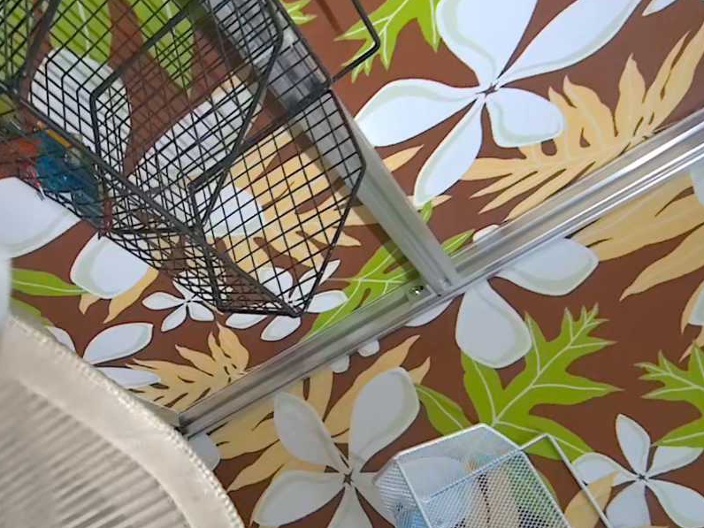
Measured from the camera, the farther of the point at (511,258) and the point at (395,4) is the point at (511,258).
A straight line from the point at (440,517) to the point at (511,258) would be 284 mm long.
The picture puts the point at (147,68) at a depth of 409 mm.
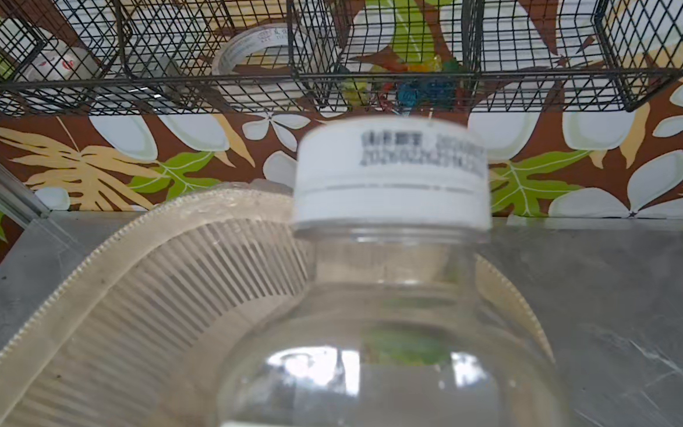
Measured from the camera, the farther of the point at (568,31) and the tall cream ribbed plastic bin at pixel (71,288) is the point at (568,31).
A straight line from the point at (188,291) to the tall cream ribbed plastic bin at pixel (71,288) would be 68 mm long.
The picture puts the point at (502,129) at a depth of 463 mm.
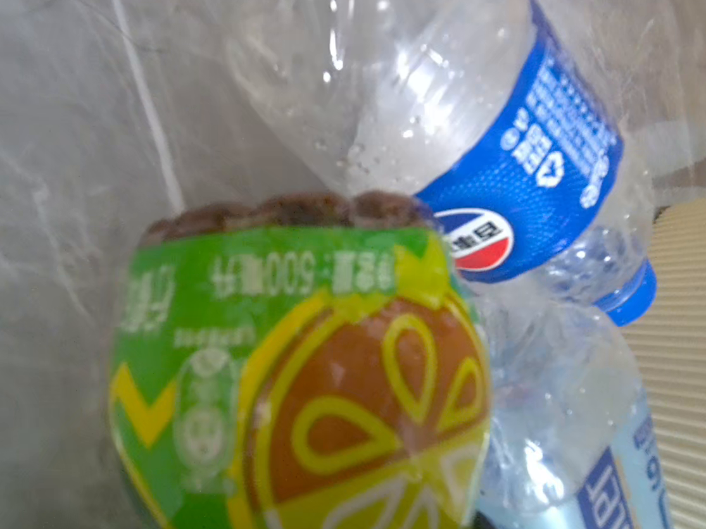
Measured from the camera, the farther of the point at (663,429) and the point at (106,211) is the point at (663,429).
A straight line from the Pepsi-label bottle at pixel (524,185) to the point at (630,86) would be 193 mm long.
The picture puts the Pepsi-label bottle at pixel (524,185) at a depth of 92 mm.
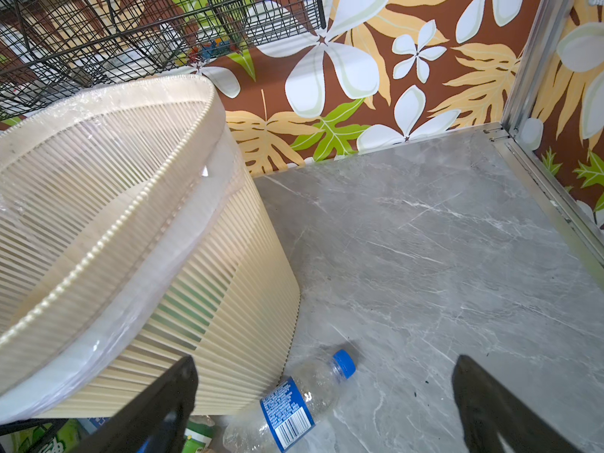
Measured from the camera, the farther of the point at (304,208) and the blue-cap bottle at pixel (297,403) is the point at (304,208).
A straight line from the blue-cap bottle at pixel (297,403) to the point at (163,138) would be 310 mm long.
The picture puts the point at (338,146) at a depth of 598 mm.
